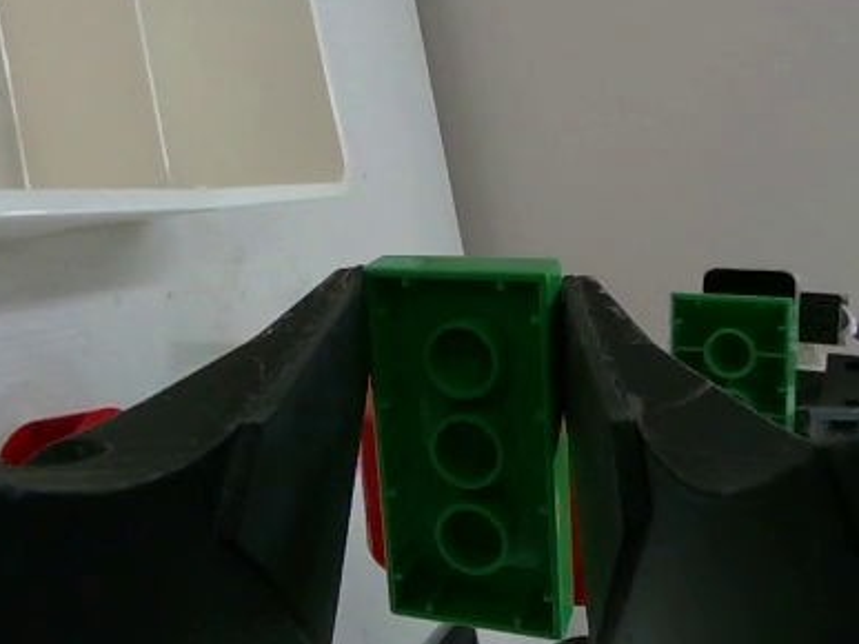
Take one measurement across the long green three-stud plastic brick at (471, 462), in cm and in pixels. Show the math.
Physical span ≈ 6.0 cm
Endpoints: (462, 259), (479, 627)
Span in pixels = √((479 - 462)² + (627 - 259)²) = 368 px
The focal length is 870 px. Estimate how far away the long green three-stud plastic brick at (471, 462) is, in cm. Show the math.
Depth = focal length × physical span / span in pixels = 870 × 6.0 / 368 = 14.2 cm
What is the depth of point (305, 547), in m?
0.096
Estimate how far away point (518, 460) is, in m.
0.139
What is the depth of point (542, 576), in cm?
14.2
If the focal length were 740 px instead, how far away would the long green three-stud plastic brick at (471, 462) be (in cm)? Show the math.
Depth = focal length × physical span / span in pixels = 740 × 6.0 / 368 = 12.1 cm
